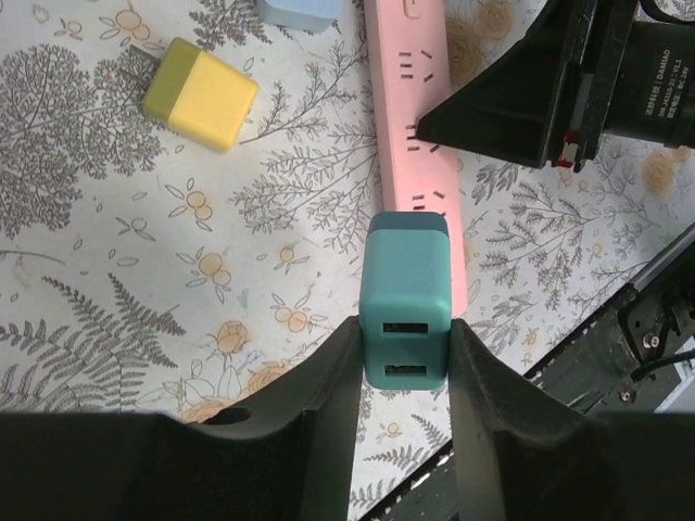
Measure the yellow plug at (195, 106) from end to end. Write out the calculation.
True size: about 4.3 cm
Edges: (181, 135), (219, 59)
Size in the image = sqrt((219 - 181)^2 + (135 - 59)^2) = 85 px
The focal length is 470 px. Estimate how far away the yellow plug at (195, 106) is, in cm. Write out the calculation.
Depth = focal length * true size / size in the image = 470 * 4.3 / 85 = 23.8 cm
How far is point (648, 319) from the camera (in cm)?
41.0
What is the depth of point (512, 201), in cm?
35.0
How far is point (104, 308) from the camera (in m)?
0.24
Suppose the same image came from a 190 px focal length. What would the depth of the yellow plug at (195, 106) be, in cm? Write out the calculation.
Depth = focal length * true size / size in the image = 190 * 4.3 / 85 = 9.6 cm
